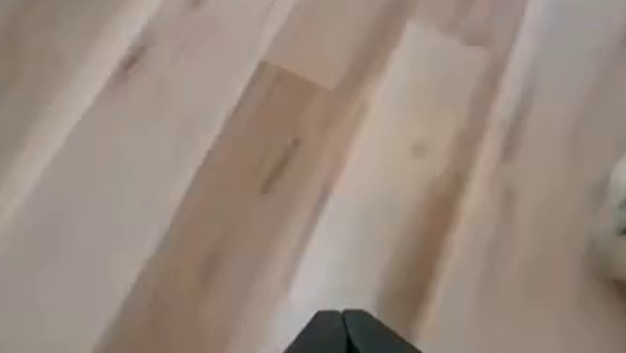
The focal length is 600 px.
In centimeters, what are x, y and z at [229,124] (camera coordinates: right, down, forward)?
(-3.0, -1.8, 21.3)

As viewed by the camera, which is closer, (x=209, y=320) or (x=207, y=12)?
(x=209, y=320)

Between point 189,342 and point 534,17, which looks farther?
point 534,17

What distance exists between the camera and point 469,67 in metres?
0.246

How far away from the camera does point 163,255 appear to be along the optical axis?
0.187 m

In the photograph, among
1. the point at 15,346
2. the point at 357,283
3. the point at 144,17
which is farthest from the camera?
the point at 144,17

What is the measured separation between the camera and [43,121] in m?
0.200

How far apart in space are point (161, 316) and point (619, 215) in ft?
0.553

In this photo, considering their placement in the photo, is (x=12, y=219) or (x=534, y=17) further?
(x=534, y=17)

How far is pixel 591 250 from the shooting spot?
0.218 metres

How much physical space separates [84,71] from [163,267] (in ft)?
0.257

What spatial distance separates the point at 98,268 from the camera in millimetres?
181

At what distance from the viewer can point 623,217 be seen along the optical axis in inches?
8.73

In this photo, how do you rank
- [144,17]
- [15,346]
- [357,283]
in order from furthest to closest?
[144,17] → [357,283] → [15,346]

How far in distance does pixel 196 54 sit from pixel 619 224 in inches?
6.60

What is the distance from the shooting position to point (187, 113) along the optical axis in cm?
21.2

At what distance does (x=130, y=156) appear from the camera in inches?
7.90

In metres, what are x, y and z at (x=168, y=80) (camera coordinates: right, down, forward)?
(-0.052, -0.034, 0.217)

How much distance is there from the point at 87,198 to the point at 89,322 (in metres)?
0.041

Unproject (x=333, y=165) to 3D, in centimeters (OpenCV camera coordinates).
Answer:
(0.7, -0.3, 21.4)

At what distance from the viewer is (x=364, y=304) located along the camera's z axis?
0.631 feet

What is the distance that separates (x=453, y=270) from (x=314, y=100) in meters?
0.079
